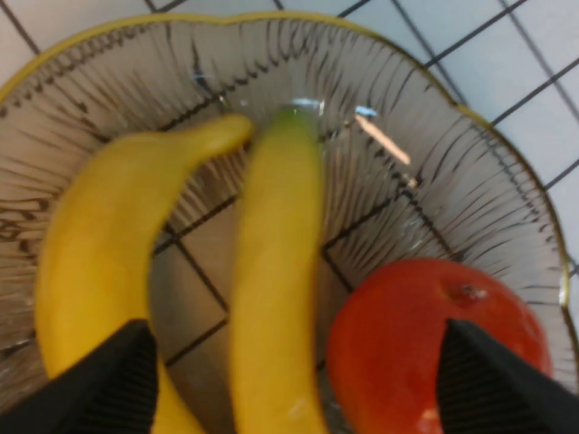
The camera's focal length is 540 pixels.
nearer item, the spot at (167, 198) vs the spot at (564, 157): spot at (167, 198)
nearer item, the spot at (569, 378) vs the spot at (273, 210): spot at (273, 210)
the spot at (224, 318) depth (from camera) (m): 0.22
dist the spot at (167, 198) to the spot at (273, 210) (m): 0.04
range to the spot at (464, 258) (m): 0.25
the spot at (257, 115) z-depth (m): 0.22
